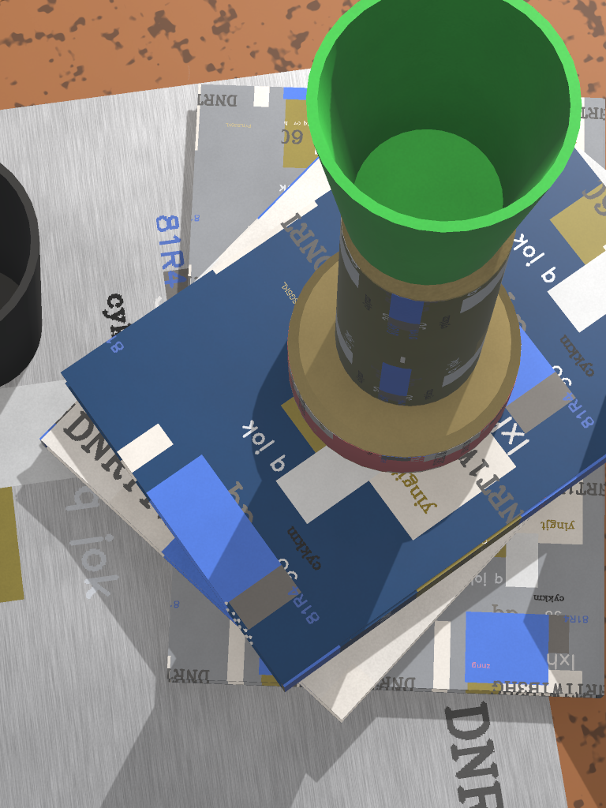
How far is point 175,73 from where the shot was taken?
2.843ft

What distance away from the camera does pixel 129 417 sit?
78.9 centimetres

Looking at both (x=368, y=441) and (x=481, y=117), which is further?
(x=368, y=441)

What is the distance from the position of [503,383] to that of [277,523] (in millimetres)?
99

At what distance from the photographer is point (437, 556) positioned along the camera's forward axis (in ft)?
2.545

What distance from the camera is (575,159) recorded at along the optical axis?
815 millimetres

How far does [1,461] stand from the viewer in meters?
0.825

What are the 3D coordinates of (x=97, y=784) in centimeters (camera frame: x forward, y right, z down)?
(79.4, -7.8, 14.4)

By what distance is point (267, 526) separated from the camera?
2.555 ft

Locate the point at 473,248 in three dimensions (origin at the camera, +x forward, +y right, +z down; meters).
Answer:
(0.576, 0.047, -0.042)

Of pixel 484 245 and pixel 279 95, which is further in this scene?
pixel 279 95

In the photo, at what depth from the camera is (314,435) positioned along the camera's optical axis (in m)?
0.787

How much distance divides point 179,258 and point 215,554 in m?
0.135

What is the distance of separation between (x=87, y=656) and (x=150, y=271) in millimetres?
156

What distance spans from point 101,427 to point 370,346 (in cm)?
13.8

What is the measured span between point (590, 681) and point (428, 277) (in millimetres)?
240

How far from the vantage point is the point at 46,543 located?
81.7 centimetres

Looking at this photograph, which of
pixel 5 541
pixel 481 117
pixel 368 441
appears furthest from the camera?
pixel 5 541

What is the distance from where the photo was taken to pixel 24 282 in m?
0.736

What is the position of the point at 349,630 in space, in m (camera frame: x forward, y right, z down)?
(0.769, 0.017, 0.083)

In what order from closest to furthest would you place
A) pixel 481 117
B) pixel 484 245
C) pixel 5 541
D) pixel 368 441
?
pixel 484 245 → pixel 481 117 → pixel 368 441 → pixel 5 541

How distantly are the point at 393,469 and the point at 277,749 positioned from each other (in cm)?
11.7
